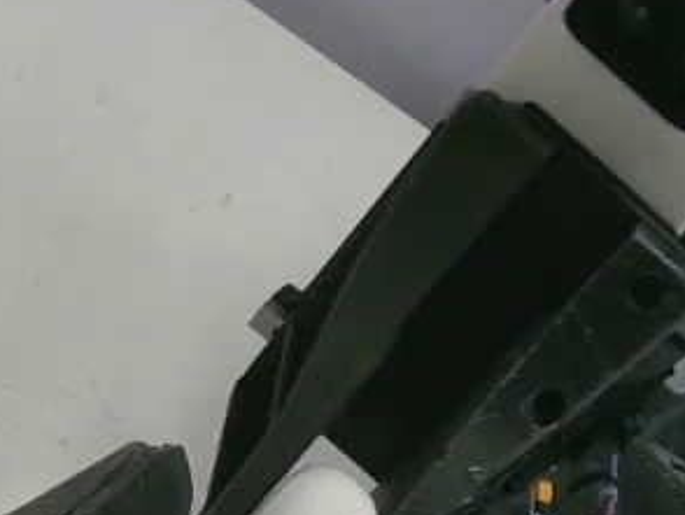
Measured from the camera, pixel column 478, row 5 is 71.6 centimeters away.
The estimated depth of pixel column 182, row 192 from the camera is 55.9 centimeters.
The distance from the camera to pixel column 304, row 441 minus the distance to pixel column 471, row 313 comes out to -3.5 centimeters.
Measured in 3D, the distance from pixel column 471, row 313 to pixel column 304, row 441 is 5.7 centimeters.
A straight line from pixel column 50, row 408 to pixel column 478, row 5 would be 45.7 centimeters long.
